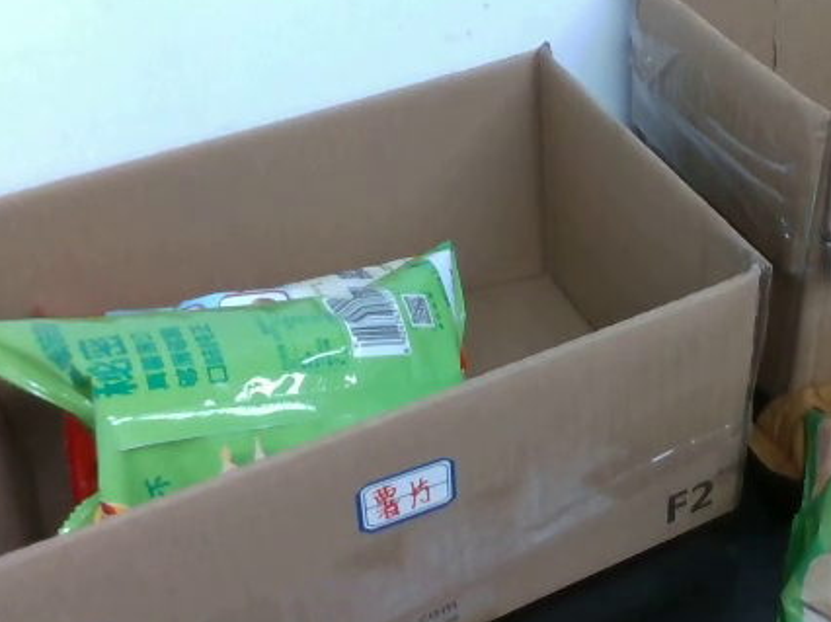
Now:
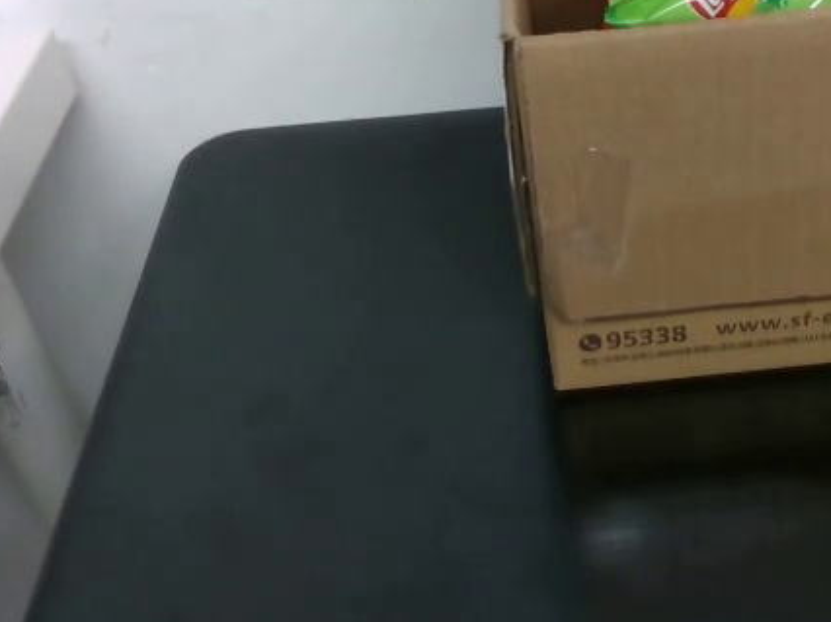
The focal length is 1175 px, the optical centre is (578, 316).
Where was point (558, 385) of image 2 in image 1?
out of view
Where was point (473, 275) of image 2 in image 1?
out of view
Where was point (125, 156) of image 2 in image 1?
out of view
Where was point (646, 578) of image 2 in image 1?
out of view
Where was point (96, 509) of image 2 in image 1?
out of view
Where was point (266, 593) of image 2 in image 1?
out of view
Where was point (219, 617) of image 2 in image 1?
out of view
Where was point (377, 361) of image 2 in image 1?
out of view
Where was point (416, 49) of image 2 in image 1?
out of view
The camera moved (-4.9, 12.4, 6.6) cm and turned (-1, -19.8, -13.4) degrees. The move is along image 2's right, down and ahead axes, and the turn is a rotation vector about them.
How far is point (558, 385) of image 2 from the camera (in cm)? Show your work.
Match in image 1: out of view, so can't triangulate
Depth ≈ 44.0 cm
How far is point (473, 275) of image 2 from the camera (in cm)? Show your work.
Match in image 1: out of view, so can't triangulate
Depth ≈ 50.4 cm
